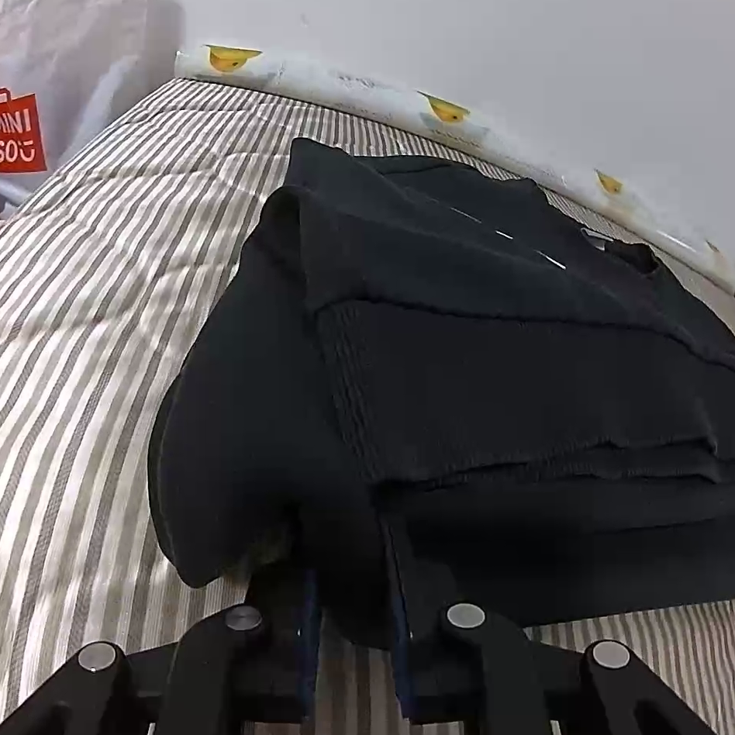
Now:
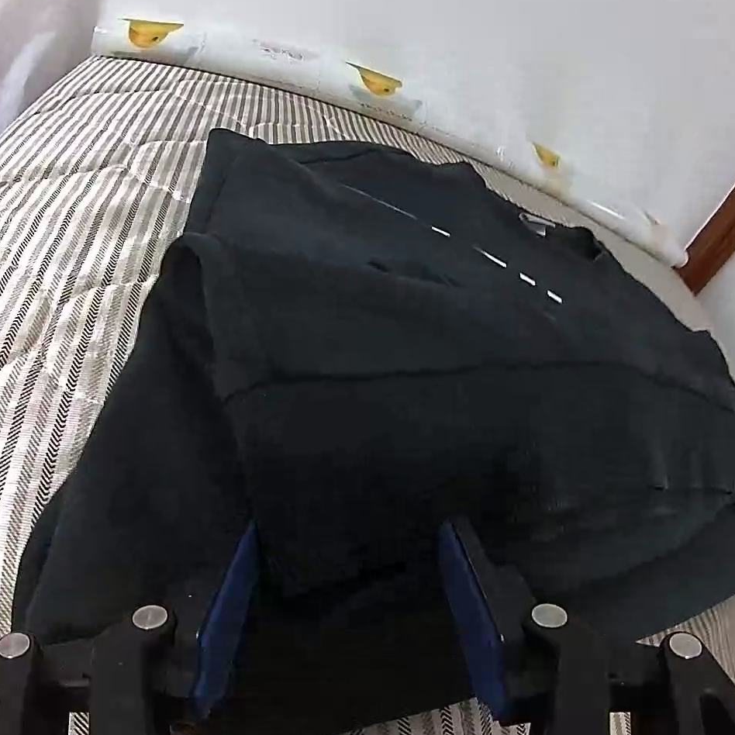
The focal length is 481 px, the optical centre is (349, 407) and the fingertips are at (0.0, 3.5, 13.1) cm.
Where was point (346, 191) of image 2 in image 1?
[419, 197]
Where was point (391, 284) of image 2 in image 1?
[463, 248]
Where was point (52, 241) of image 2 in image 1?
[147, 228]
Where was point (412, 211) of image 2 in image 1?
[478, 217]
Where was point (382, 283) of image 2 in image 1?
[455, 246]
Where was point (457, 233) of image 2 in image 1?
[519, 238]
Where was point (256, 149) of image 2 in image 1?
[336, 156]
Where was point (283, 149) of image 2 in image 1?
[360, 159]
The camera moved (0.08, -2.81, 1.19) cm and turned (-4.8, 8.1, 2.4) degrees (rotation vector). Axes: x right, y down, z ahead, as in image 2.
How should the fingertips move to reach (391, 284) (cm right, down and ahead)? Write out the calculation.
In image 1: (463, 248)
Lens distortion: too large to triangulate
Depth: about 15.4 cm
Right of the camera = (x - centre x) * depth / focal length = (391 - 349) * 15.4 / 481 = 1.3 cm
Down from the camera = (y - centre y) * depth / focal length = (284 - 407) * 15.4 / 481 = -3.9 cm
Offset = (right, down, depth) - fingertips = (1.3, -3.9, 15.4) - (0.0, 3.5, 13.1) = (1.3, -7.4, 2.3) cm
Between the fingers? no
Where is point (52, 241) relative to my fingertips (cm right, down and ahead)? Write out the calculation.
In image 1: (147, 228)
Lens distortion: too large to triangulate
Depth: about 18.4 cm
Right of the camera: about -13.9 cm
Down from the camera: about -7.8 cm
Offset = (right, down, depth) - fingertips = (-13.9, -7.8, 18.4) - (0.0, 3.5, 13.1) = (-13.9, -11.3, 5.3) cm
Between the fingers? no
